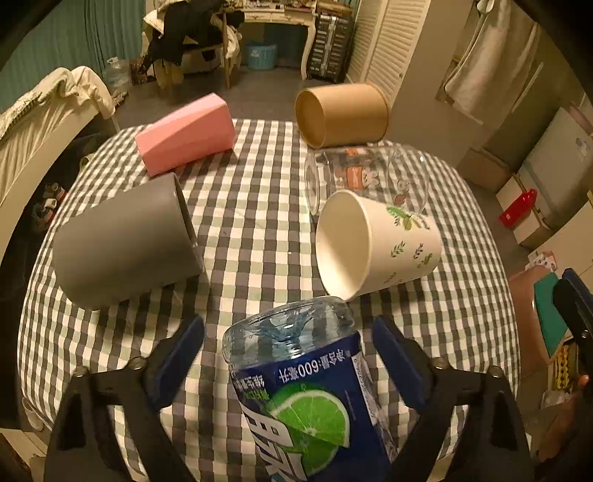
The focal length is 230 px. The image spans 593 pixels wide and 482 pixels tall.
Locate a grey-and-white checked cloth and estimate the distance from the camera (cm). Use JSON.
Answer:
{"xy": [252, 208], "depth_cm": 19.7}

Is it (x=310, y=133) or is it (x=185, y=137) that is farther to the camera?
(x=310, y=133)

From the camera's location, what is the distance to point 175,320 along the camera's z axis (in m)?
0.142

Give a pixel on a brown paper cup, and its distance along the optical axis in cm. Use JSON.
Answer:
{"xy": [341, 115], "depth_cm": 20.0}

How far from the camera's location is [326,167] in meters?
0.160

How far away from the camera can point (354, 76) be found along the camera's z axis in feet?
4.827

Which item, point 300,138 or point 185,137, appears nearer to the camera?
point 185,137

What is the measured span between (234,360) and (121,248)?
0.083m

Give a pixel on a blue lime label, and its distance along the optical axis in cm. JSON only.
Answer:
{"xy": [304, 389], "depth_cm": 7.9}

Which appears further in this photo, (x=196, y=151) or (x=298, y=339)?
(x=196, y=151)

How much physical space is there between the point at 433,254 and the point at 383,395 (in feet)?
0.355

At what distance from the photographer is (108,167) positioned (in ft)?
0.677

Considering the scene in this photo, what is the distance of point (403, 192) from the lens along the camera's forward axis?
0.160 m

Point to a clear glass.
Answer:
(356, 174)

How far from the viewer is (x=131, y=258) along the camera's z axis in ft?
0.333

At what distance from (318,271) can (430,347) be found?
0.385 feet

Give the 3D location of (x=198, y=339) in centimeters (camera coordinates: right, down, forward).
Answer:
(-4.4, 4.2, 10.0)

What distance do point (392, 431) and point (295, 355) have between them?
12.2 centimetres

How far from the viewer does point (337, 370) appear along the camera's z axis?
83mm

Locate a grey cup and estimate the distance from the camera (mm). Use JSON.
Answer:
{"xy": [122, 241], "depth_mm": 99}

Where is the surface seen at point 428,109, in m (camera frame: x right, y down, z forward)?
(0.723, -0.741, 0.834)

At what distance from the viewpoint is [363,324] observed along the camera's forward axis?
15.8 centimetres

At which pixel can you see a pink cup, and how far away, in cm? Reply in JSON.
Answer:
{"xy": [185, 134], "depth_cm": 17.9}
